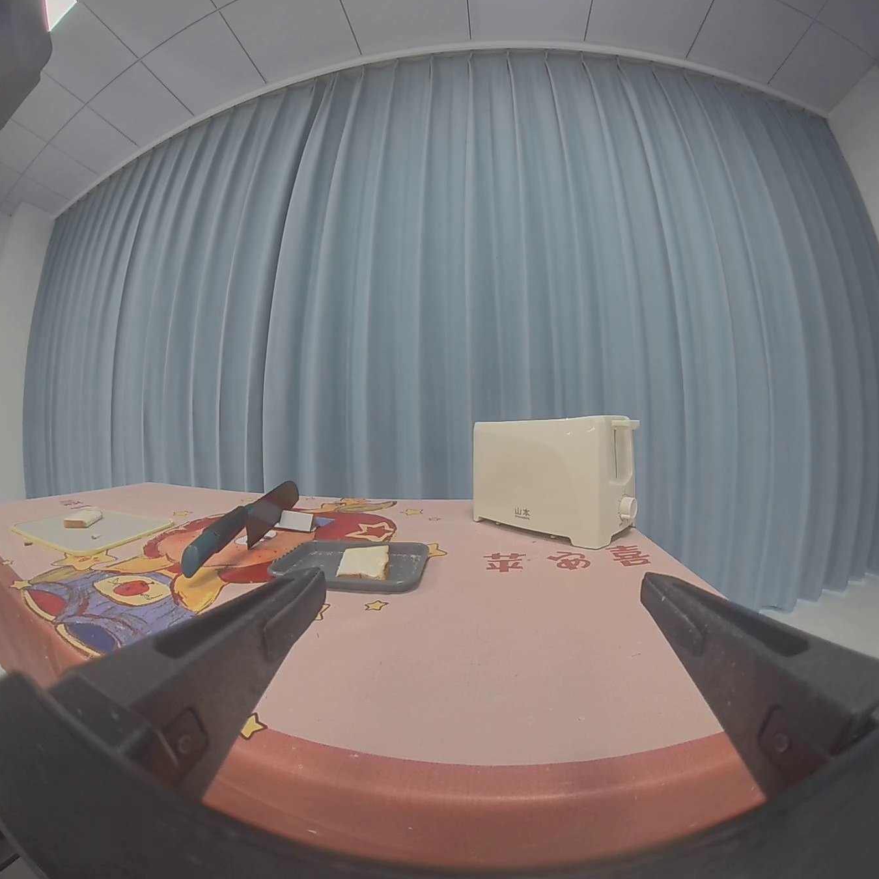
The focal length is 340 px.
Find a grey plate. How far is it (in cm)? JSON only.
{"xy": [409, 557], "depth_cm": 36.5}
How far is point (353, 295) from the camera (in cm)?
126.8
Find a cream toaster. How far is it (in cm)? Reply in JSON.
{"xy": [553, 478], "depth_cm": 42.2}
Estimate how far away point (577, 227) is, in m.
1.207
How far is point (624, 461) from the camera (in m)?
0.431
